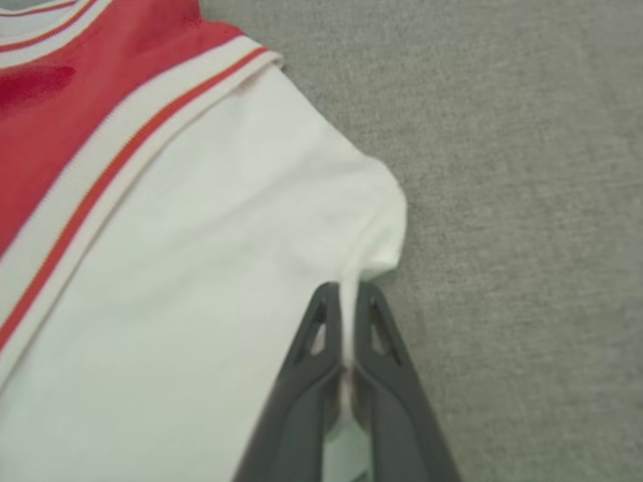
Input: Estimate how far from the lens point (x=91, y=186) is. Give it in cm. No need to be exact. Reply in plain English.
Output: Point (x=91, y=186) appears at a camera distance of 12cm.
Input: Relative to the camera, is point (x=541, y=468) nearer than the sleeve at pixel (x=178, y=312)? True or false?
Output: true
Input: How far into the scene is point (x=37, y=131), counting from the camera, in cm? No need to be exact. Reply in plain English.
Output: The camera sees point (x=37, y=131) at a depth of 14cm.
